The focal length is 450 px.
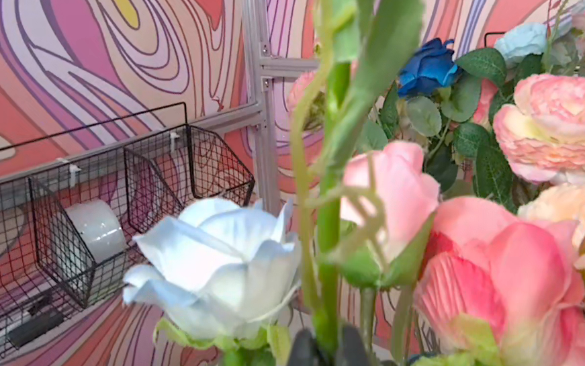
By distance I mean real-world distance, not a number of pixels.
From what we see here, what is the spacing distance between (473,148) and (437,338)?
250 mm

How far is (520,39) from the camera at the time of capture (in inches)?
14.55

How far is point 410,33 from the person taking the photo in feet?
0.25

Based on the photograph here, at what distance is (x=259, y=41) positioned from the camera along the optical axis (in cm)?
83.3

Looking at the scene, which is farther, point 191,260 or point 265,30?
point 265,30

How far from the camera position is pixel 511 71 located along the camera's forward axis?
0.38 metres

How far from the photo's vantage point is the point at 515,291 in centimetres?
16.9

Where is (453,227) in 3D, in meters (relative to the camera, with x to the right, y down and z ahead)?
(0.068, 0.016, 0.191)

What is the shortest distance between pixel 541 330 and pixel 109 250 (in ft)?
1.53

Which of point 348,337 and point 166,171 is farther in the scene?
point 166,171

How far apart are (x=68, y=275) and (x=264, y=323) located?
457mm

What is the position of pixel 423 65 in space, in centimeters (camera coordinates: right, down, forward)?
(12.1, -10.1, 39.5)

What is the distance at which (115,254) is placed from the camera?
0.54 metres

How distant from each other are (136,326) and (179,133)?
0.29 meters

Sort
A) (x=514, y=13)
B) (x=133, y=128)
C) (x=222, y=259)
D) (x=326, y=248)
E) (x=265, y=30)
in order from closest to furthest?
(x=326, y=248) < (x=222, y=259) < (x=514, y=13) < (x=133, y=128) < (x=265, y=30)

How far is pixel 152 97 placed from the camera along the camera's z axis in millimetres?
710

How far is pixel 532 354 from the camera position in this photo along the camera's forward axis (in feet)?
0.57

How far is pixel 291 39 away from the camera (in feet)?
2.65

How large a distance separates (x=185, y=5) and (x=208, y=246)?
0.64 m

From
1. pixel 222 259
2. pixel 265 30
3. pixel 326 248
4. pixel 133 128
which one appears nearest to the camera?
pixel 326 248

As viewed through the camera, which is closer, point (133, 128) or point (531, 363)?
point (531, 363)

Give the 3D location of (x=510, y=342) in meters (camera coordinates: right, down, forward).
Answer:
(0.080, 0.053, 0.171)

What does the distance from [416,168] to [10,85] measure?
552 mm
